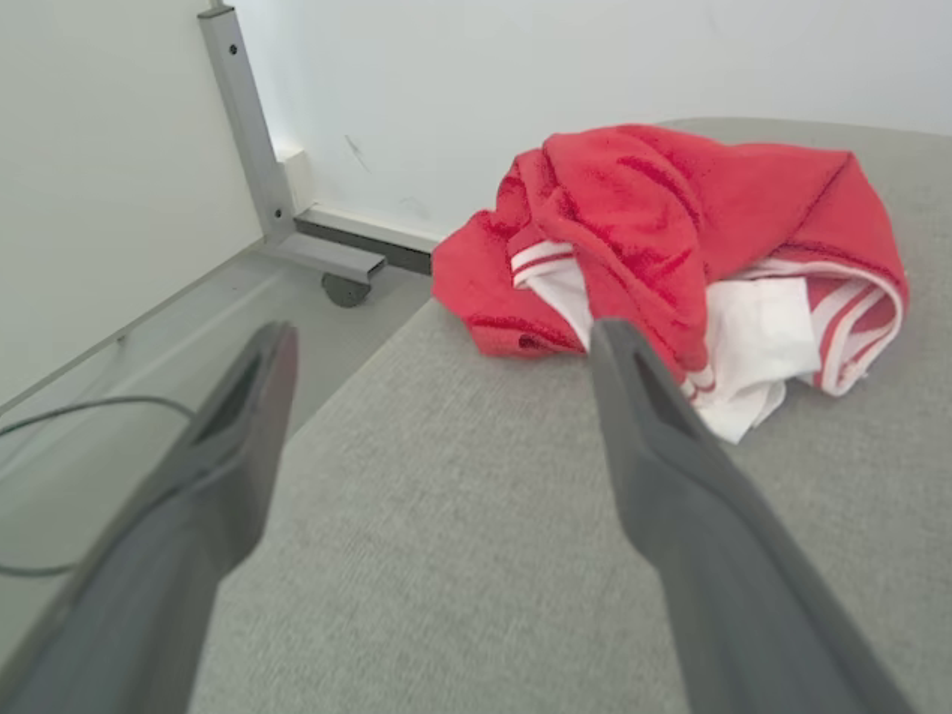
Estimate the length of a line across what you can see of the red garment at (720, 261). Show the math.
Actual size ≈ 19.4 cm
Endpoints: (461, 228), (906, 286)
Size in pixels = √((906 − 461)² + (286 − 228)²) = 449 px
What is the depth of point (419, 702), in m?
0.222
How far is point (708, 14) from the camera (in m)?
0.635
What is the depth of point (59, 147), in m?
0.732
